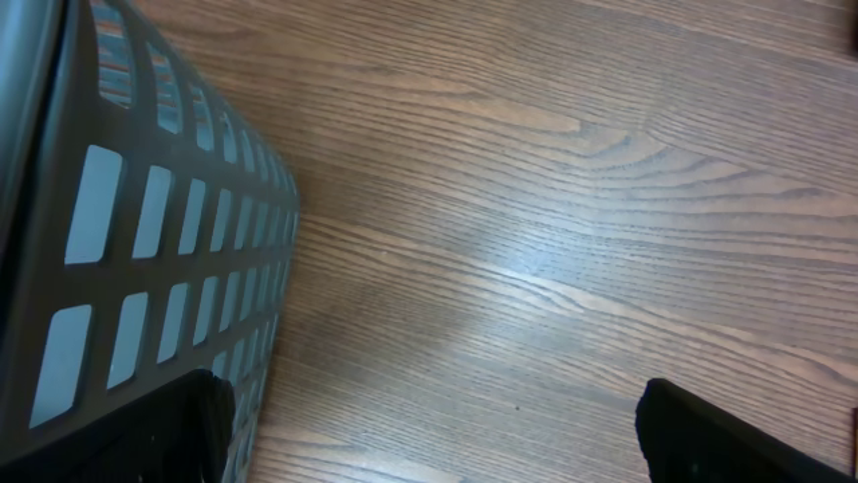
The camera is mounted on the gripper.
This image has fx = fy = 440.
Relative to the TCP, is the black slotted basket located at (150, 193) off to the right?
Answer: Nope
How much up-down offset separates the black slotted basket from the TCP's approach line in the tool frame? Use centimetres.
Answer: Up: 3.2 centimeters
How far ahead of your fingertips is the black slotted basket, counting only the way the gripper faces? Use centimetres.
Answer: 4.3 centimeters
